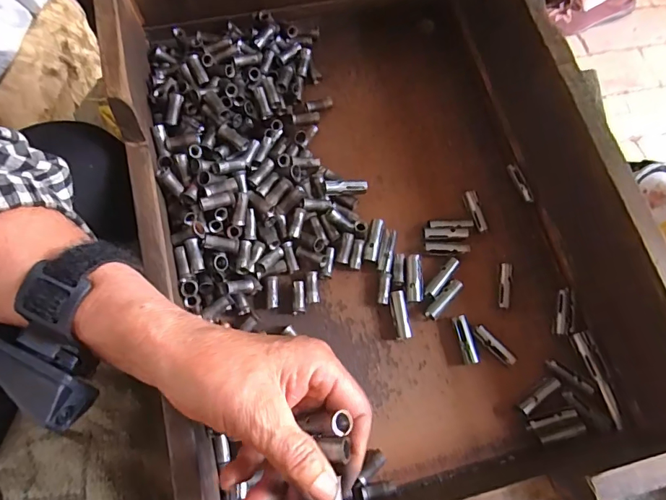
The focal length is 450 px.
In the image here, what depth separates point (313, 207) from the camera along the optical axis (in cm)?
36.5

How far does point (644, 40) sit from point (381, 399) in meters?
1.18

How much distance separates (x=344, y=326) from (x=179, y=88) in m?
0.23

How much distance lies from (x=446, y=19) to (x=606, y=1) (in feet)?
2.86

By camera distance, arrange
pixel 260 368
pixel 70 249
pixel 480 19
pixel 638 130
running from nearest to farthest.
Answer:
pixel 260 368
pixel 70 249
pixel 480 19
pixel 638 130

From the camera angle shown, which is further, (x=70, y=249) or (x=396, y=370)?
(x=396, y=370)

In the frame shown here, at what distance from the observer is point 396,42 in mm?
440

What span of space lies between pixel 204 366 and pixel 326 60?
320mm

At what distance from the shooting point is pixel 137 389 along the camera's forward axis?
0.33 meters

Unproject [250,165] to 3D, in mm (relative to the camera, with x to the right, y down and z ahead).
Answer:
(-67, -69, 361)

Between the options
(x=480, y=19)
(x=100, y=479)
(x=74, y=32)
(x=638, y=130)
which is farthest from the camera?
(x=638, y=130)

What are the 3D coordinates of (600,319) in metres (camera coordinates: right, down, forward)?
(0.210, 0.054, 0.350)

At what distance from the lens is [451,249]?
0.36 m

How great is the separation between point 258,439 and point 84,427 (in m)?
0.17

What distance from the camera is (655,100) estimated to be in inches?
39.38

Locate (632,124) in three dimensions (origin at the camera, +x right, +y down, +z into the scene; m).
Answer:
(0.651, -0.273, 0.973)

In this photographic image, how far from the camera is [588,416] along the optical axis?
1.078 feet

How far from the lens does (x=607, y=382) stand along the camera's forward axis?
1.112 ft

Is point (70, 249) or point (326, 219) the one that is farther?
point (326, 219)

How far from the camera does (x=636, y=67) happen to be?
1.03 m

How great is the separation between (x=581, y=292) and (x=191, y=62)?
375mm

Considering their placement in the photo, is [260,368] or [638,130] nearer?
[260,368]

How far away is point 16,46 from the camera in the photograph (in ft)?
1.86
